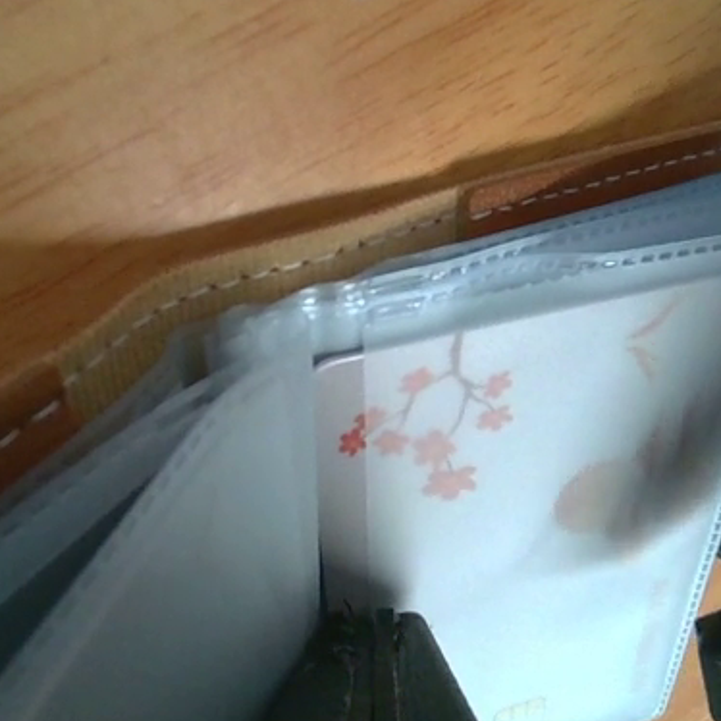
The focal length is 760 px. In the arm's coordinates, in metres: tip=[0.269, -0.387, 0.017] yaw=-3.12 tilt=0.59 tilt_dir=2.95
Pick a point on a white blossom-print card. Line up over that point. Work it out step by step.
White blossom-print card: at (531, 473)
Where the gripper would land: (346, 618)
Offset right in the picture ≈ 0.020 m
Offset up in the picture ≈ 0.024 m
Picture right, in the arm's axes = (cos(yaw), sin(yaw)) = (cos(-3.12), sin(-3.12)) = (-1.000, -0.022)
Picture up, in the arm's axes = (-sin(yaw), cos(yaw)) = (0.022, -1.000)
Move = offset right × picture right + offset up × picture up = 0.020 × (-1.000, -0.022) + 0.024 × (0.022, -1.000) = (-0.019, -0.024) m
Goal = tip + move = (0.269, -0.387) + (-0.019, -0.024) = (0.250, -0.411) m
Length of the move = √((-0.019)² + (-0.024)²) = 0.031 m
Lined up to begin with (within 0.02 m)? 0.031 ≥ 0.02, so no
